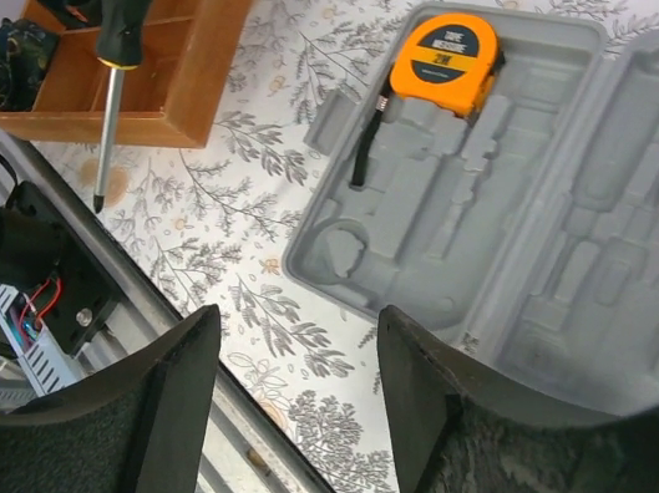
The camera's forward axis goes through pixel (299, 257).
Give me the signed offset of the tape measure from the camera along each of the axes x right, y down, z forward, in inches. 3.5, -4.5, 11.4
